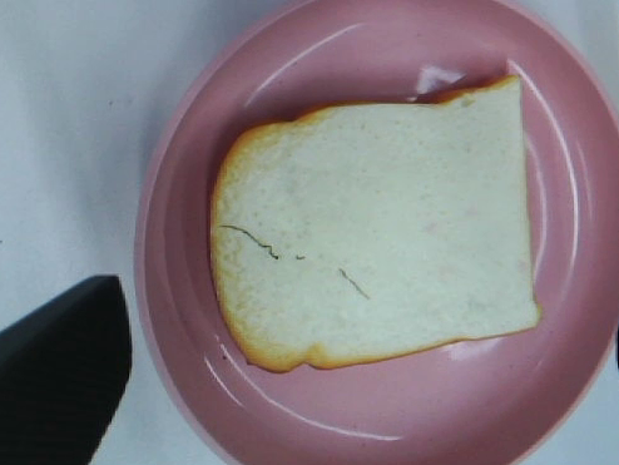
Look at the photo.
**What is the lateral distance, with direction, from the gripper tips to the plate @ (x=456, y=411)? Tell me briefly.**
Roughly 38 millimeters right for the plate @ (x=456, y=411).

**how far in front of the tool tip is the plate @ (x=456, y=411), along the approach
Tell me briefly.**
Around 113 millimeters to go.

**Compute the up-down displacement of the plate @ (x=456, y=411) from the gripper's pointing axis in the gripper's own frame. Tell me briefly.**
Target offset 131 millimeters down.

